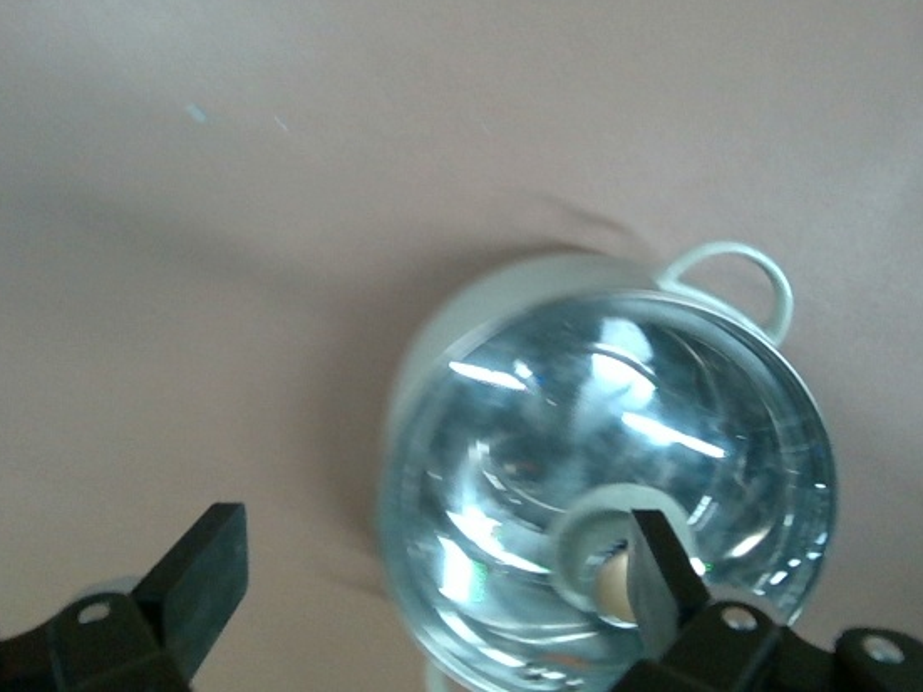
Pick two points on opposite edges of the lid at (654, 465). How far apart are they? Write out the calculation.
Real size: about 23.3 cm
Edges: (387, 567), (813, 405)
Apparent size = sqrt((813 - 387)^2 + (567 - 405)^2) = 456 px
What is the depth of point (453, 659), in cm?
35.1
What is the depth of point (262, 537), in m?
0.476
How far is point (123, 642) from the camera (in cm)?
9.5
